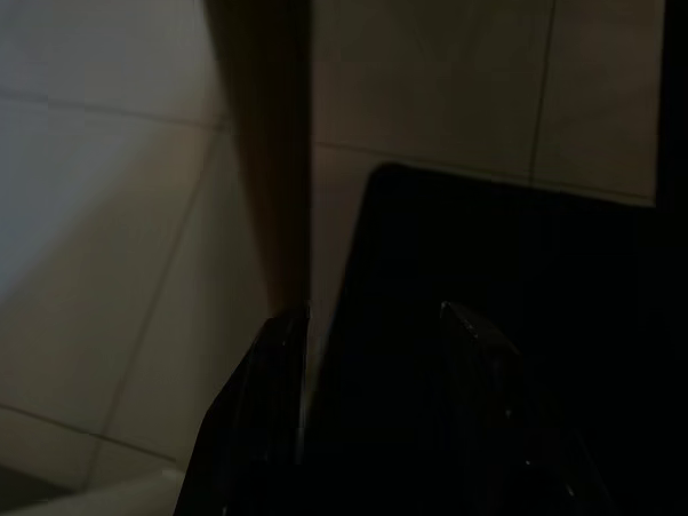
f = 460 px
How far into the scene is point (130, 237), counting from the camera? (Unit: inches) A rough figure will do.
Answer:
around 34 inches
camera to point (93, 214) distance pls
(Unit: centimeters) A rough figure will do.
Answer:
around 88 centimeters
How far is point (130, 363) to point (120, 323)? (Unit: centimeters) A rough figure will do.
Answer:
around 8 centimeters
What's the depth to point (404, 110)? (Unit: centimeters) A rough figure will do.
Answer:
around 89 centimeters
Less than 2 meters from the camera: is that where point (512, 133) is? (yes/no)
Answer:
yes
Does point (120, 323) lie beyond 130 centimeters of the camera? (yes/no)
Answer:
no
